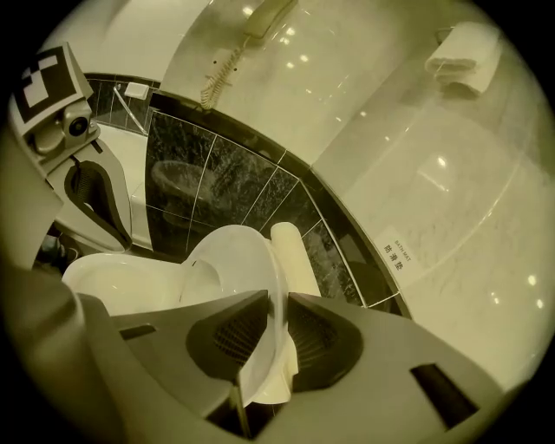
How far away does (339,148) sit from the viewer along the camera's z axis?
1.175ft

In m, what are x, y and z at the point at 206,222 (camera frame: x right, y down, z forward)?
(-0.347, -0.021, 0.588)

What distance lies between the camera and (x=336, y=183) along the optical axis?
0.34m

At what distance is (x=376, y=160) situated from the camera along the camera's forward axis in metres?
0.24

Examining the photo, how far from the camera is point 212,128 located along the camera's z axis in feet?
1.04

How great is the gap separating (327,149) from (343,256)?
370 mm

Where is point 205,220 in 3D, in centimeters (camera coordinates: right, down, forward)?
(-35.2, -2.9, 57.9)

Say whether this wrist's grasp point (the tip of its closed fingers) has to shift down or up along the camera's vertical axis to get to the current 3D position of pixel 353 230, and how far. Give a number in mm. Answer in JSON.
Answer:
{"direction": "up", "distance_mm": 45}

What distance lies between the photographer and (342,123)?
35.4 centimetres

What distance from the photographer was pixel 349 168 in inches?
12.18

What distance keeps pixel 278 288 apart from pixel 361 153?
375 mm

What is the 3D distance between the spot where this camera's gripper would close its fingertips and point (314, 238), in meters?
0.27

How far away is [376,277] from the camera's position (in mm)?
193

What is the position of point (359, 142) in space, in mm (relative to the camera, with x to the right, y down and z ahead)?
(227, -236, 295)

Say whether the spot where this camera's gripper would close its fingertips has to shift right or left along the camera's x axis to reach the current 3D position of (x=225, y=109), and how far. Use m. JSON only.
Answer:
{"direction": "left", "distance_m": 0.147}

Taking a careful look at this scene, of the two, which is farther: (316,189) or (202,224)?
(202,224)

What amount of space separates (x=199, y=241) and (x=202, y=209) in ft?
0.82

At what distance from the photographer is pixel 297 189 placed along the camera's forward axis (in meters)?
0.50

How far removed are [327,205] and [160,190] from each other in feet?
2.06

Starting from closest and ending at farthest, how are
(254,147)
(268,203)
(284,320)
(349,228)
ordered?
(284,320)
(349,228)
(254,147)
(268,203)

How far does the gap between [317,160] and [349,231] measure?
0.31m

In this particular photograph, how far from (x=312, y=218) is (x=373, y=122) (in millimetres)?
339

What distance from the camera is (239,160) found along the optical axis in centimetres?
41.3

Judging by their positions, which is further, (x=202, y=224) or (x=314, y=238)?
(x=202, y=224)

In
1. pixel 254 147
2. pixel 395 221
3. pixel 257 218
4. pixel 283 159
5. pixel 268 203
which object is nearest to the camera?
pixel 395 221

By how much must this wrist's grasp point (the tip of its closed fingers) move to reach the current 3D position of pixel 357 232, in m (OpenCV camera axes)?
(0.174, -0.040, 0.144)

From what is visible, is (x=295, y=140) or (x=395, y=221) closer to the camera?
(x=395, y=221)
